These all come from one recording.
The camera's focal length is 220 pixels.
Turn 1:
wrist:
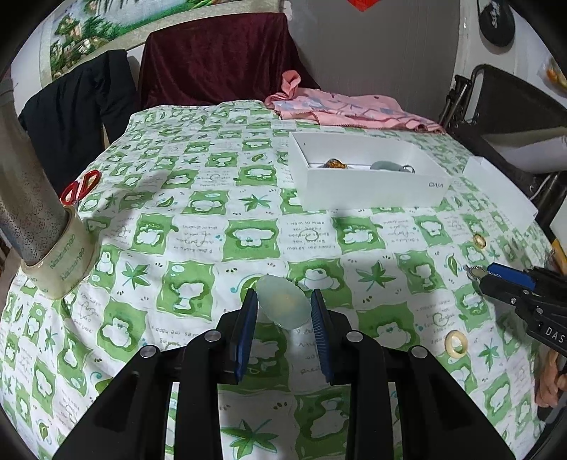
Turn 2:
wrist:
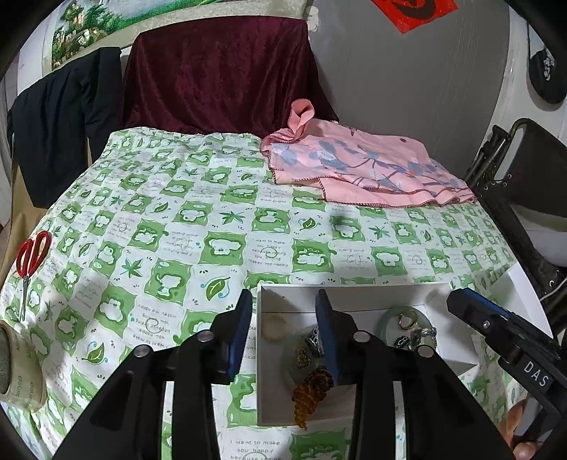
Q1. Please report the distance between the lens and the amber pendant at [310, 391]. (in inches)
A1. 4.3 inches

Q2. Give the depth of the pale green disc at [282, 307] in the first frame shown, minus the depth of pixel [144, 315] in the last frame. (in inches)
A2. -1.1 inches

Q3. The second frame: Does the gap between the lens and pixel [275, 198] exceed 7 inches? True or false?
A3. true

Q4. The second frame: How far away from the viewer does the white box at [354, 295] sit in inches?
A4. 6.5 inches

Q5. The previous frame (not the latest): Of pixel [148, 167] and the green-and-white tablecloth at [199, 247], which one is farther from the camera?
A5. pixel [148, 167]

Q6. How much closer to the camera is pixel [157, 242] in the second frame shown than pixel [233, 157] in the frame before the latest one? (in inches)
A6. 2.6 inches

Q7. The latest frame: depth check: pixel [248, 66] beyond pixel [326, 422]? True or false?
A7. true

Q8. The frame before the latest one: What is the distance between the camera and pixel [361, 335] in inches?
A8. 3.0 inches

